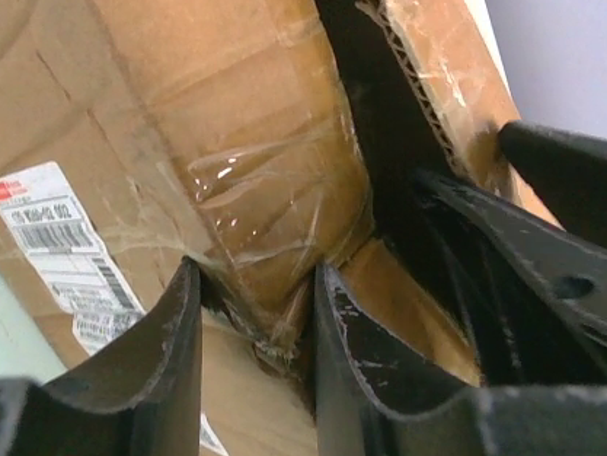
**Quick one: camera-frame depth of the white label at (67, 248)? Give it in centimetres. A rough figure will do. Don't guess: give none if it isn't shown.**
19

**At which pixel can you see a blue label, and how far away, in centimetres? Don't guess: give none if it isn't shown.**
none

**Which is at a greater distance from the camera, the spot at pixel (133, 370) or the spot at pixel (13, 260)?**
spot at pixel (13, 260)

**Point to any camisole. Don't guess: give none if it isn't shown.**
none

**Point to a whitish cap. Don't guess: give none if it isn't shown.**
none

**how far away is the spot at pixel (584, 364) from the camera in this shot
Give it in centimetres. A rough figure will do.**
11

